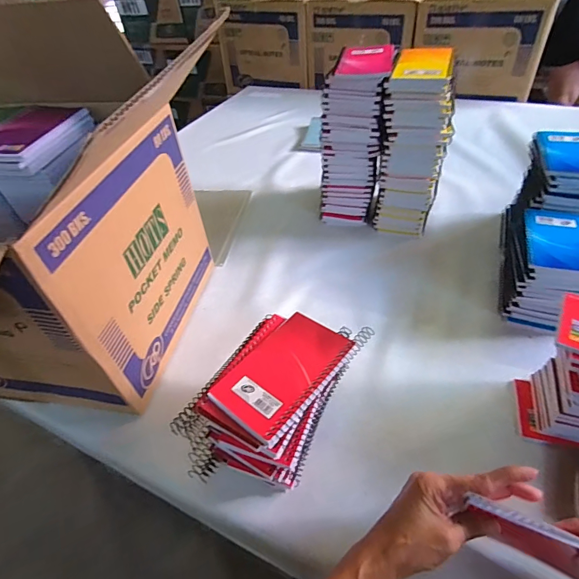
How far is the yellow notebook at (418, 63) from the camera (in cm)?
57.6
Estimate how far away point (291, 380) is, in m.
0.370
